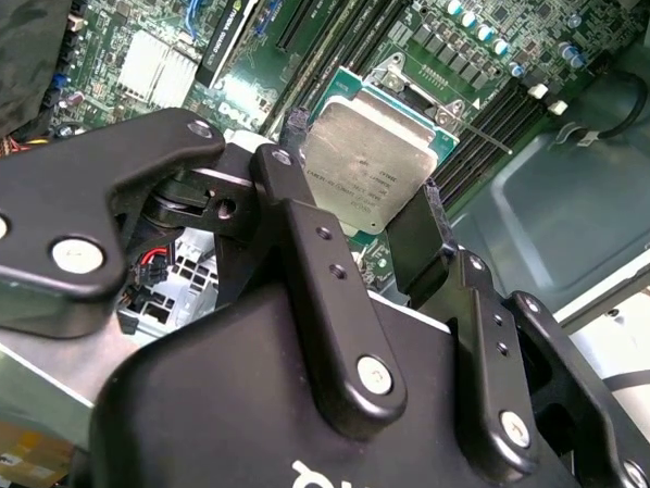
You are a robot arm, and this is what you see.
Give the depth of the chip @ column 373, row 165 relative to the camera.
around 5.6 inches
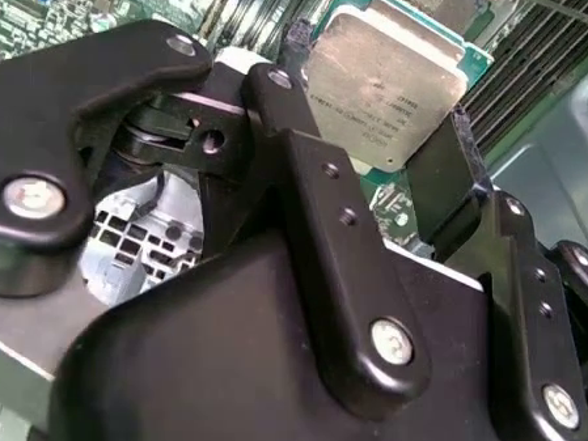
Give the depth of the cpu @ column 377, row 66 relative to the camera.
around 5.3 inches
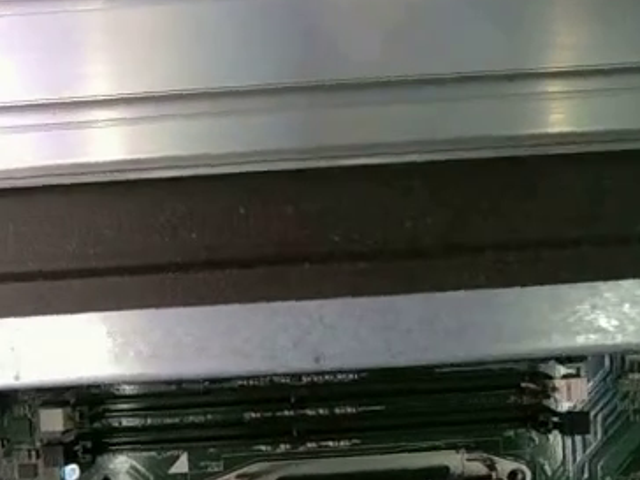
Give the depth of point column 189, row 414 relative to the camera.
around 8.2 inches
